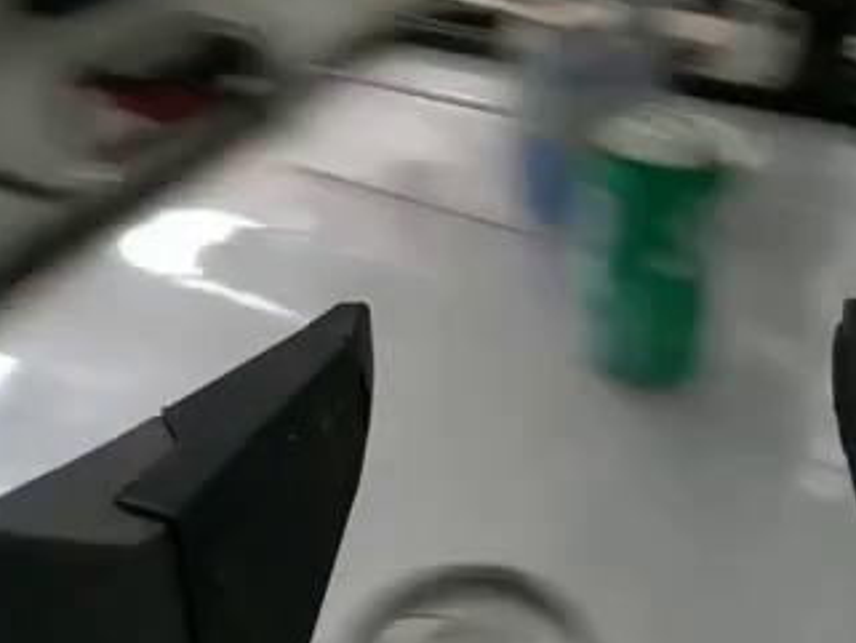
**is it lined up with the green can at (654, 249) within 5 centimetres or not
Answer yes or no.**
No

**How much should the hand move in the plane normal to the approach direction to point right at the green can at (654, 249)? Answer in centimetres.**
It's 4.1 centimetres to the right and 8.6 centimetres down in the gripper's frame.

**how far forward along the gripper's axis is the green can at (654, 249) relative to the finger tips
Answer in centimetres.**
23.3 centimetres along the approach axis.

